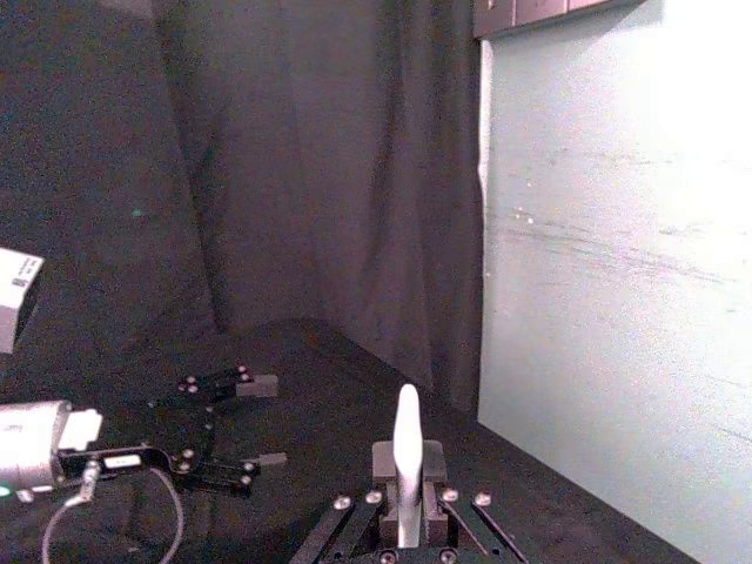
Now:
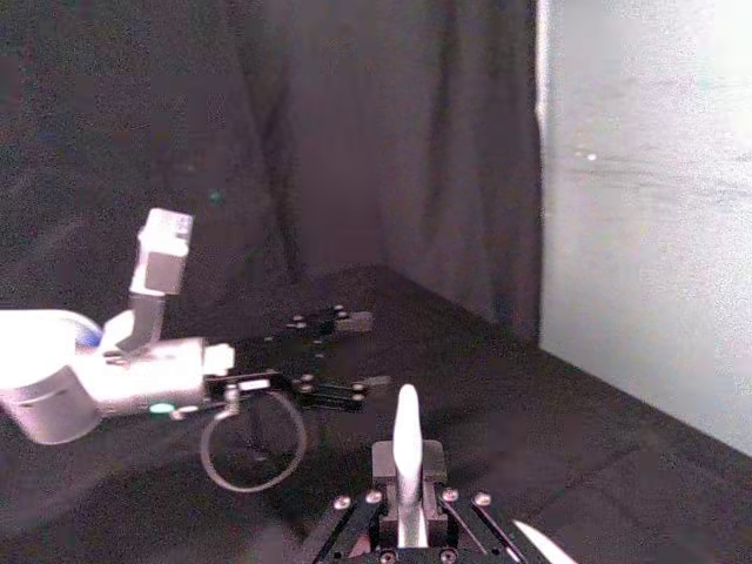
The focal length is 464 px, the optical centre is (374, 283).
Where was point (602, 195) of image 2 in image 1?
[540, 259]
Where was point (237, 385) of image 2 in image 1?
[101, 462]
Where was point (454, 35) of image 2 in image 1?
[399, 93]
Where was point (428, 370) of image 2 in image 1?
[346, 440]
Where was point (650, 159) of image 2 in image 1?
[585, 226]
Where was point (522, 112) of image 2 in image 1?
[463, 171]
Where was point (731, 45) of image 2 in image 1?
[655, 125]
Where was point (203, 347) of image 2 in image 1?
[63, 413]
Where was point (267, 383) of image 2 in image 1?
[138, 460]
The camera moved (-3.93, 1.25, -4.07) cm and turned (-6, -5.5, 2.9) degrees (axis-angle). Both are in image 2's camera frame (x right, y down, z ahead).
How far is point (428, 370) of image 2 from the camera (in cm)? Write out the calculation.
In image 1: (346, 440)
Lens distortion: small
Without the rotation = (346, 440) rotated by (6, 5.5, -2.9) degrees = (397, 388)
Disparity in x = 397 - 428 = -31 px
Pixels from centre = 397 - 374 = 23 px
Depth = (focal length * move right - pixels from centre * move ahead) / disparity = (464 * (-3.93) - 23 * (-4.07)) / (-31) = (-1823.52 - (-93.61)) / (-31) = -1729.91 / (-31) = 55.8 cm
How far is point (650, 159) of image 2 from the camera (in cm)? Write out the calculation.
In image 1: (585, 226)
Lens distortion: small
Without the rotation = (585, 226) rotated by (6, 5.5, -2.9) degrees = (642, 159)
Disparity in x = 642 - 650 = -8 px, too small to triangulate
Estimated depth ≈ 69.7 cm
